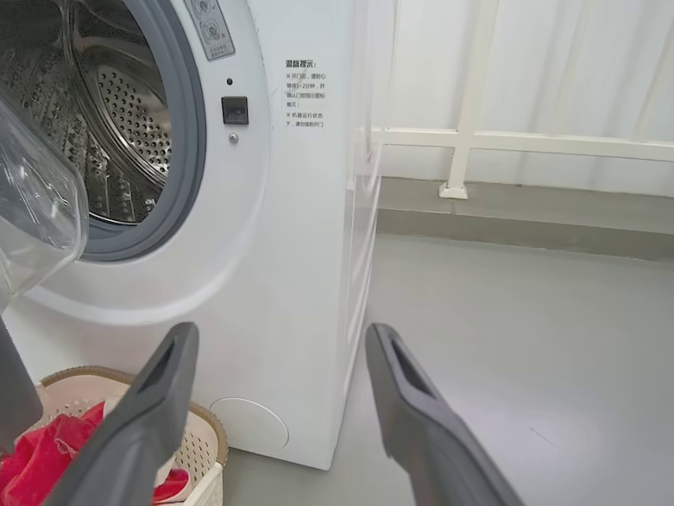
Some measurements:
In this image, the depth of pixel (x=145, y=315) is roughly 45.7cm.
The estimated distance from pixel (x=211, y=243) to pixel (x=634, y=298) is 91.7cm.
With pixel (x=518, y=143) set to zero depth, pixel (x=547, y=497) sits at -54.7cm.
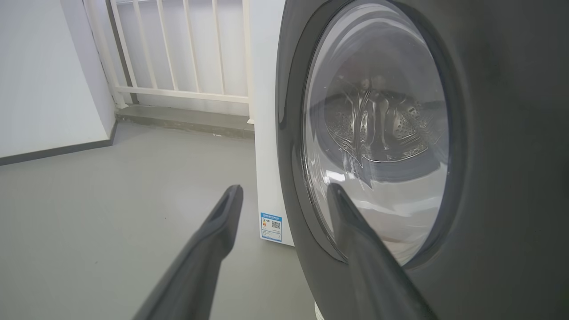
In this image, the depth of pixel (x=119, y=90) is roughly 133.7cm.
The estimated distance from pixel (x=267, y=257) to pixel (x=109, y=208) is 66.3cm.
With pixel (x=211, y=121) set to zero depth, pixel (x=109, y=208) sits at -52.0cm.
